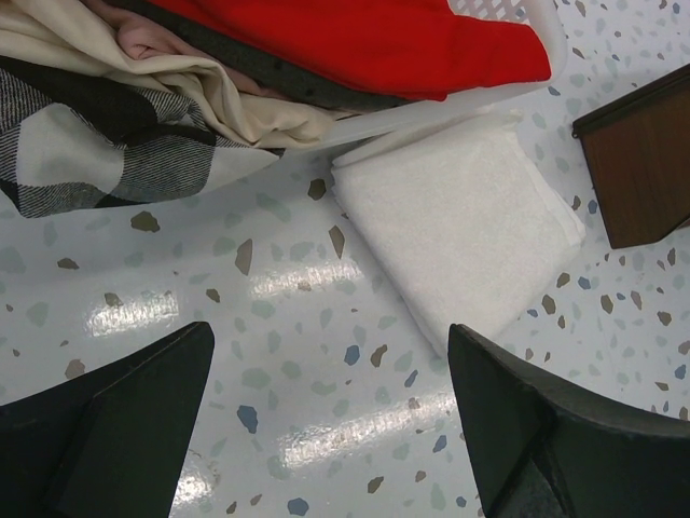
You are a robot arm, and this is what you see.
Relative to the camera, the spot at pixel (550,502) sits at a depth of 2.9 in.
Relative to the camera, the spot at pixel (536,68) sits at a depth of 10.7 in.
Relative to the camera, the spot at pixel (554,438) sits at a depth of 2.9 in.
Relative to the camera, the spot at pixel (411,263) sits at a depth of 12.7 in.
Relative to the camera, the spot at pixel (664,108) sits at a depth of 13.8 in.
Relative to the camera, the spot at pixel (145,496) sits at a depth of 3.9 in.
